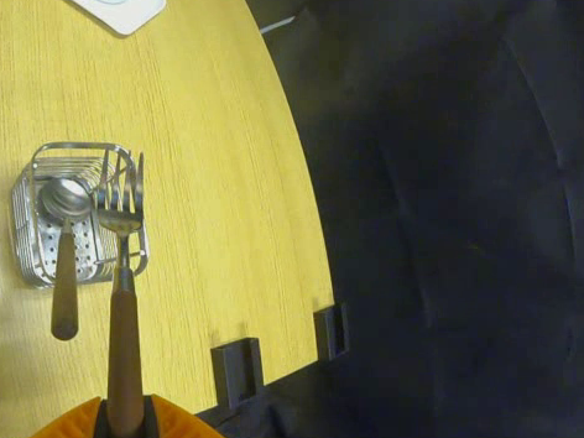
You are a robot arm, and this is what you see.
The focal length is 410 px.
Input: Depth of the spot at column 413, row 145 minus depth of the spot at column 203, row 316? Roughly is fine.
Output: approximately 15 inches
Input: Depth of the spot at column 156, row 330 minus depth of the spot at column 51, row 233? Roughly is fine.
Output: approximately 3 inches
Input: Depth of the spot at column 244, row 183 minus depth of the spot at column 180, row 348? Roughly is fine.
Output: approximately 5 inches
